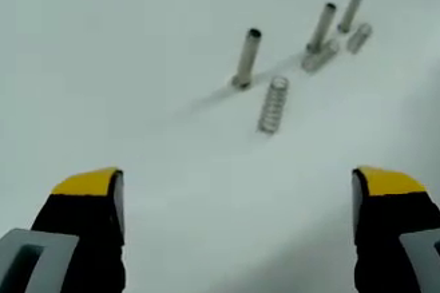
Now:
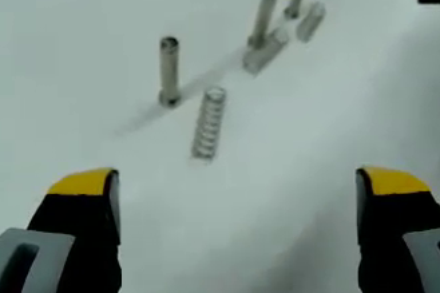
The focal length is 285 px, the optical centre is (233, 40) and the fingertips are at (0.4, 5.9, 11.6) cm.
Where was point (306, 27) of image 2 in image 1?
[355, 42]
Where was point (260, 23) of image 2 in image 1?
[318, 32]
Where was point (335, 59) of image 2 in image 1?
[377, 71]
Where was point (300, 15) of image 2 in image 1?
[350, 31]
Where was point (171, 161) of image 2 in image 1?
[240, 133]
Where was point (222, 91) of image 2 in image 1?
[285, 81]
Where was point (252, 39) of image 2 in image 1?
[310, 45]
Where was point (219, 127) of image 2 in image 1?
[282, 109]
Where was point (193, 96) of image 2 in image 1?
[260, 84]
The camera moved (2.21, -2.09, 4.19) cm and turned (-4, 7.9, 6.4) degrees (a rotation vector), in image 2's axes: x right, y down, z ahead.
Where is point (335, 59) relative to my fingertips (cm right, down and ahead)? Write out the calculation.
In image 1: (377, 71)
Lens distortion: large, but it has little effect on this depth
Without the rotation = (377, 71) rotated by (4, -7.9, -6.4) degrees = (332, 37)
Shift in y = 37 - 59 = -22 px
Pixels from centre = 37 - 40 = -3 px
Depth = (focal length * move down - pixels from centre * move ahead) / shift = (285 * (-2.09) - (-3) * 4.19) / (-22) = (-595.65 - (-12.57)) / (-22) = -583.08 / (-22) = 26.5 cm
Right of the camera ≈ 10.0 cm
Down from the camera ≈ 1.9 cm
From the fingertips = (right, down, depth) - fingertips = (10.0, 1.9, 26.5) - (0.4, 5.9, 11.6) = (9.6, -4.0, 14.9) cm
Between the fingers? no
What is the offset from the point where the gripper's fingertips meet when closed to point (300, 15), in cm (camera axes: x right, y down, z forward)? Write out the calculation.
In image 1: (350, 31)
Lens distortion: small
Without the rotation = (350, 31) rotated by (4, -7.9, -6.4) degrees = (304, 1)
Shift in y = 1 - 15 = -14 px
Pixels from centre = 1 - 40 = -39 px
Depth = (focal length * move down - pixels from centre * move ahead) / shift = (285 * (-2.09) - (-39) * 4.19) / (-14) = (-595.65 - (-163.41)) / (-14) = -432.24 / (-14) = 30.9 cm
Right of the camera ≈ 7.5 cm
Down from the camera ≈ -2.7 cm
From the fingertips = (right, down, depth) - fingertips = (7.5, -2.7, 30.9) - (0.4, 5.9, 11.6) = (7.1, -8.6, 19.3) cm
Between the fingers? no
